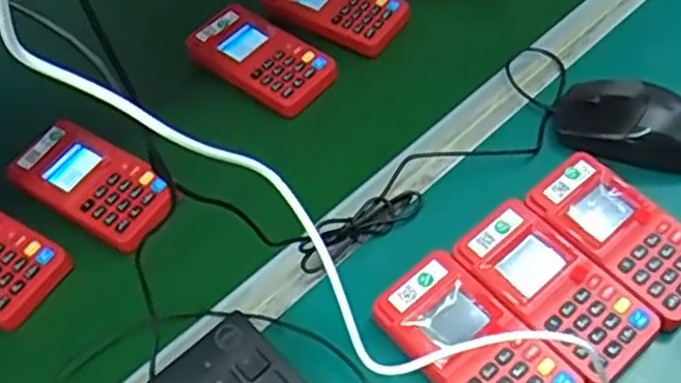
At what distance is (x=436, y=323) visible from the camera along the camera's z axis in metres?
0.43

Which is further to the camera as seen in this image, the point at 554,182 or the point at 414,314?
the point at 554,182

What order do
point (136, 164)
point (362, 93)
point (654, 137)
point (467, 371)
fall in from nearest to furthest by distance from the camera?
point (467, 371), point (654, 137), point (136, 164), point (362, 93)

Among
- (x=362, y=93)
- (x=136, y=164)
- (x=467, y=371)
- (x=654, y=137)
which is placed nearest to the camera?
(x=467, y=371)

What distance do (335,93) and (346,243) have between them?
0.50 metres

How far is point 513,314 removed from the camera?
430mm

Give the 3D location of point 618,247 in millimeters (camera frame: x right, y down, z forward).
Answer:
(172, 35, 445)

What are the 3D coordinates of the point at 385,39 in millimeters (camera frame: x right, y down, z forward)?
(37, -125, 595)

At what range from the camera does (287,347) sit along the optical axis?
448mm

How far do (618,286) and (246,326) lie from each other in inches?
8.82

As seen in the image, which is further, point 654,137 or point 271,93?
point 271,93

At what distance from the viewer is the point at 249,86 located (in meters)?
0.58

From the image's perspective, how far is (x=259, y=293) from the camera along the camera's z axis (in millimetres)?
482

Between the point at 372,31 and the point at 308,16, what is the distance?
0.205 feet

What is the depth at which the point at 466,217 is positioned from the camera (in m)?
0.49

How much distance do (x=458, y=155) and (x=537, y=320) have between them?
0.423ft

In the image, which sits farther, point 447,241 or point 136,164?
point 136,164

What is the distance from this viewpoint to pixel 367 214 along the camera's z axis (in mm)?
485

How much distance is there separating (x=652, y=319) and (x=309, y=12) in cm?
36.9

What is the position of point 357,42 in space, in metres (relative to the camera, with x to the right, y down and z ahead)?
(0.014, -0.123, 0.601)

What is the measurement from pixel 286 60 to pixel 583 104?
0.769 ft

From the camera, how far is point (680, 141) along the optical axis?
47.8 centimetres

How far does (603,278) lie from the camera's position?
1.426 feet
